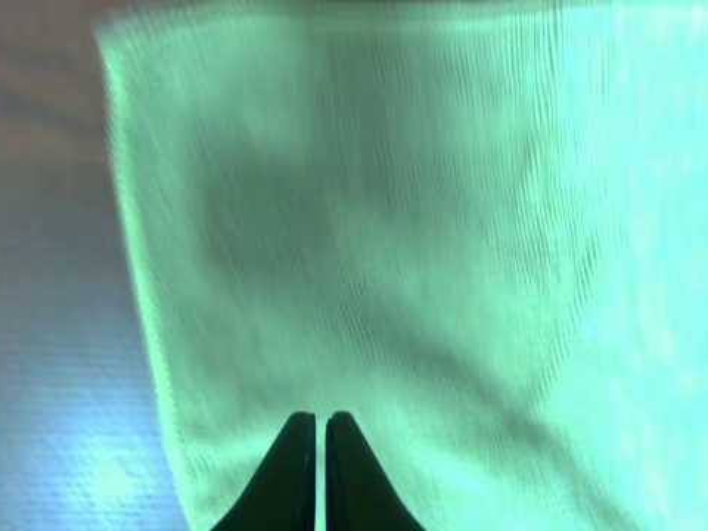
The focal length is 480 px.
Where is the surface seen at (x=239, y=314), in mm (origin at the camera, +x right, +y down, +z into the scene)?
(-37, 16, 153)

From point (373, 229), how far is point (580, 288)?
8.5cm

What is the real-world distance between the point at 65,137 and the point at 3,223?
3.1 cm

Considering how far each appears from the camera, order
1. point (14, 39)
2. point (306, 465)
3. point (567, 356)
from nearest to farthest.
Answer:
point (306, 465), point (14, 39), point (567, 356)

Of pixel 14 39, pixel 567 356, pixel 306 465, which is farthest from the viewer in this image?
pixel 567 356

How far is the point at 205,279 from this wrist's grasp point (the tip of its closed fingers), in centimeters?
7.4

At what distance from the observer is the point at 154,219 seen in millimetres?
145

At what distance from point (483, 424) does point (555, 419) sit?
0.100 ft

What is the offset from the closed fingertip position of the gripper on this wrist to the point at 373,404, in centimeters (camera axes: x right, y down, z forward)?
(1.5, 1.4, 7.2)

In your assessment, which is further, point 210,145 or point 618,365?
point 618,365

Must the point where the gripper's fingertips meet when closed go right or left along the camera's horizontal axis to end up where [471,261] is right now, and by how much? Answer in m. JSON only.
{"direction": "right", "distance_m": 0.050}

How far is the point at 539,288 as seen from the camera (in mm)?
183

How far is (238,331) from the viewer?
6.04 inches

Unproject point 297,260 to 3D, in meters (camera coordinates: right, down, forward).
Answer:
(-0.019, -0.002, 0.158)

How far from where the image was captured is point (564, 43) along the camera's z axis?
18.2 centimetres

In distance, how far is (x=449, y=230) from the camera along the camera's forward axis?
0.566ft

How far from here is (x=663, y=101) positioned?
0.195 metres

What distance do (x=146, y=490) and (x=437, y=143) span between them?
5.92 inches

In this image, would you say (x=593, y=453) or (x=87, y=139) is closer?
(x=87, y=139)

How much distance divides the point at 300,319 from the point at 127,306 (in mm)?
55

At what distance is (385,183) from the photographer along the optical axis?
0.165 meters

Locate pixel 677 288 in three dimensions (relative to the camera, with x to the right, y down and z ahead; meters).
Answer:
(0.129, 0.009, 0.201)

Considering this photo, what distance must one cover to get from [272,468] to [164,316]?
0.093m

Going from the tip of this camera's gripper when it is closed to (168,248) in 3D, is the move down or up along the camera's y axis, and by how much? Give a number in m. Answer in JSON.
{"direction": "up", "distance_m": 0.039}

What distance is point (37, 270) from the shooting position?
0.448 feet

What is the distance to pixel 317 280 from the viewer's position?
6.31 inches
